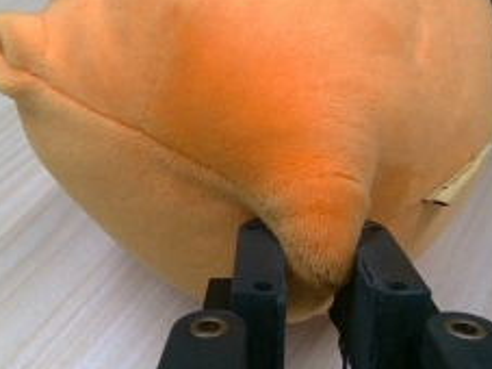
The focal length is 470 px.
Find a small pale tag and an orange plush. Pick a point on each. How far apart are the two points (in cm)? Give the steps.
Small pale tag: pixel (443, 196), depth ≈ 11.7 cm
Orange plush: pixel (280, 96), depth ≈ 8.9 cm
Gap across the image ≈ 4.4 cm
Depth gap = 11.7 − 8.9 = 2.8 cm
Distance = √(gap across the image² + depth gap²) = √(4.4² + 2.8²) = 5.2 cm
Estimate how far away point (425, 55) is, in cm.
11.7
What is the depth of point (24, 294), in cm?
16.8
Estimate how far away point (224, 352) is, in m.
0.07
